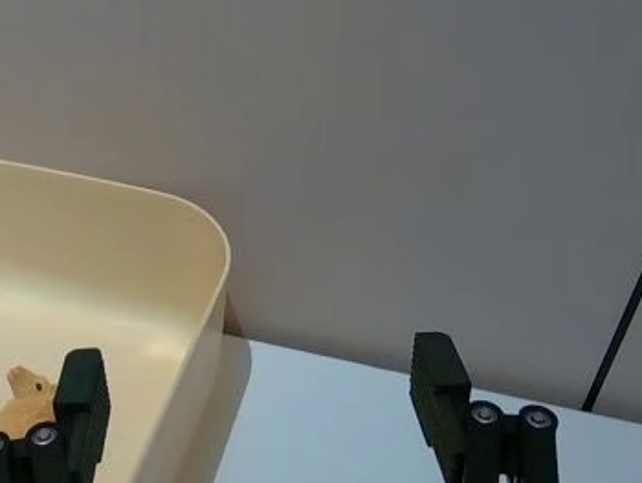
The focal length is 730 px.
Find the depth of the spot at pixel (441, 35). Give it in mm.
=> Approx. 250mm
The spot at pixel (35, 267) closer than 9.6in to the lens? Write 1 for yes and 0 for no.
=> 0
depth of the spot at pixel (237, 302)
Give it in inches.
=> Approx. 14.2in
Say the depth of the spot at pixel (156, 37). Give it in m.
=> Approx. 0.274m
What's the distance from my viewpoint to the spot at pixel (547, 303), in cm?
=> Approx. 31.5cm
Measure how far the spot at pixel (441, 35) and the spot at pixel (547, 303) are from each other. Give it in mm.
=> Approx. 128mm
